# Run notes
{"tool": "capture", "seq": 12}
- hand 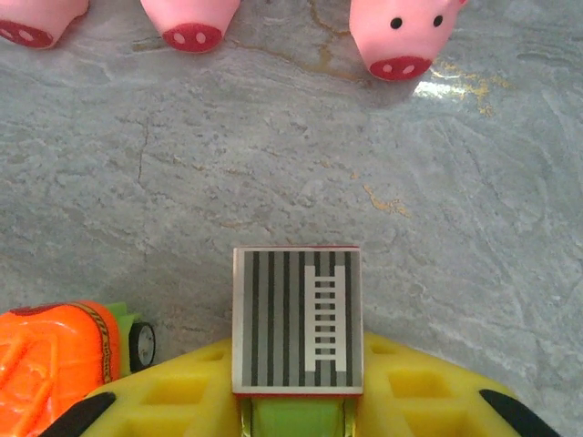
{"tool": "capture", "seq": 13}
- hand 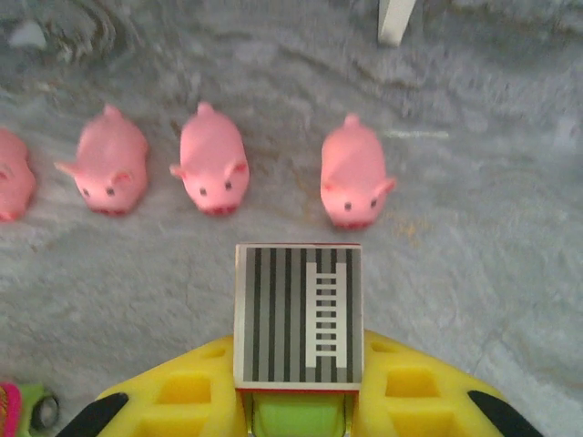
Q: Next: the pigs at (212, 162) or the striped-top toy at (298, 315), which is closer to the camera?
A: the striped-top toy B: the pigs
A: A
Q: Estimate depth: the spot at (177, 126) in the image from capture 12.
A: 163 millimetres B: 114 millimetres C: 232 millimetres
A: B
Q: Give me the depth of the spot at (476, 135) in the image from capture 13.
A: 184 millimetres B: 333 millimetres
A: A
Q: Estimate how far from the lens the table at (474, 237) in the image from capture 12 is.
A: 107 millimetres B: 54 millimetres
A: A
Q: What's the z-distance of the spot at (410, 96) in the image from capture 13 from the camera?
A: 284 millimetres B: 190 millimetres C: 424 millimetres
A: B
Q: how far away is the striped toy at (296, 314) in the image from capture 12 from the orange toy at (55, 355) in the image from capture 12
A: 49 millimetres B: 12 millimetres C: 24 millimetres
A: A
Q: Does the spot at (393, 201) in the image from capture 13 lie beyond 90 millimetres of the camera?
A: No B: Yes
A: B
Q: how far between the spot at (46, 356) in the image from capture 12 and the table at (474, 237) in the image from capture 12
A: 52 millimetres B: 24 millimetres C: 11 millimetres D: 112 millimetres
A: D
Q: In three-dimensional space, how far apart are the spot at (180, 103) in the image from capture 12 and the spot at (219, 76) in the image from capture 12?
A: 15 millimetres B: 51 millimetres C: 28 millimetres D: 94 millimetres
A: A
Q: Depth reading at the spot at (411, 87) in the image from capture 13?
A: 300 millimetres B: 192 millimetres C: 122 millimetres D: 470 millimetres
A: B
